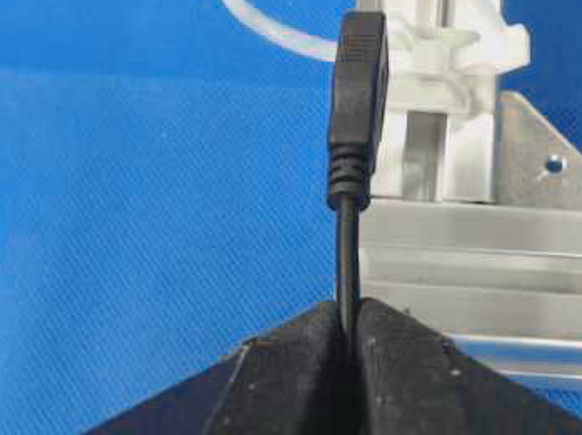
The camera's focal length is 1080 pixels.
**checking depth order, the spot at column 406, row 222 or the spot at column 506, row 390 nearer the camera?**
The spot at column 506, row 390

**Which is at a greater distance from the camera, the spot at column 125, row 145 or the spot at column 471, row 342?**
The spot at column 125, row 145

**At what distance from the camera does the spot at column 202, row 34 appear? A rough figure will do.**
Roughly 279 millimetres

